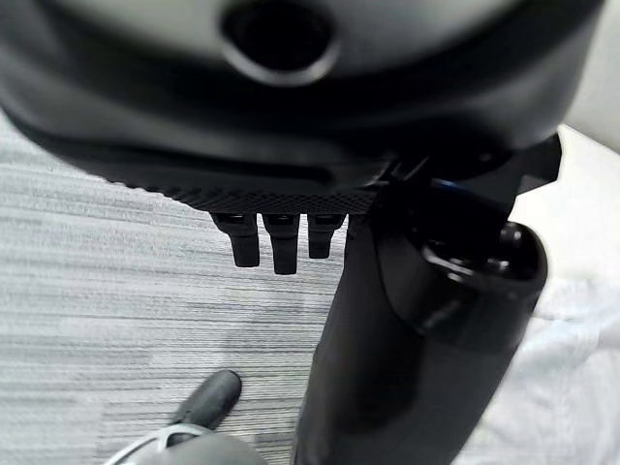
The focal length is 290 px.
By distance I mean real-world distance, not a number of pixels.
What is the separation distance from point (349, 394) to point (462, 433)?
0.027 metres

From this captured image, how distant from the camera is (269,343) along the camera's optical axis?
0.606 metres

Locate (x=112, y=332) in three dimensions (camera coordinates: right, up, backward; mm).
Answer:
(-393, -165, -547)

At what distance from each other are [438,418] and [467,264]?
0.114 ft

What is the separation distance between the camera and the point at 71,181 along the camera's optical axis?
58.6cm

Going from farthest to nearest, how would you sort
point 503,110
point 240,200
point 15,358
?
point 15,358 > point 240,200 > point 503,110

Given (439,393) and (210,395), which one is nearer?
(439,393)

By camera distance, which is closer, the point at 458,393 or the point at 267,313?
the point at 458,393

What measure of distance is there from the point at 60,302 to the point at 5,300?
0.293 feet

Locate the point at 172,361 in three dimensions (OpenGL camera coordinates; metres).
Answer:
(-0.287, -0.224, -0.559)

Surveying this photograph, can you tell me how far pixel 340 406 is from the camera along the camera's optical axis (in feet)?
0.250

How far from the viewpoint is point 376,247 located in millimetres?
63

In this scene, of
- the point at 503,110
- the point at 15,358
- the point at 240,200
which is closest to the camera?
the point at 503,110

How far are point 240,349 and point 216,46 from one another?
0.617 m

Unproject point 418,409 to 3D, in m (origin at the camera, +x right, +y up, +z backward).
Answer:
(0.021, -0.036, -0.064)

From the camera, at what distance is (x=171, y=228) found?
0.609m

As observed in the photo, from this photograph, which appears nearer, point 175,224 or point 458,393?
point 458,393

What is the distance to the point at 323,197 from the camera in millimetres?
74

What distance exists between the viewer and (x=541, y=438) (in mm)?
222

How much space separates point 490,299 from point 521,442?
25.2 centimetres

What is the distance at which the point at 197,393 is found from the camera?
552mm

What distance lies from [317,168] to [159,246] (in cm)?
62.9

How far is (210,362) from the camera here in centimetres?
57.3
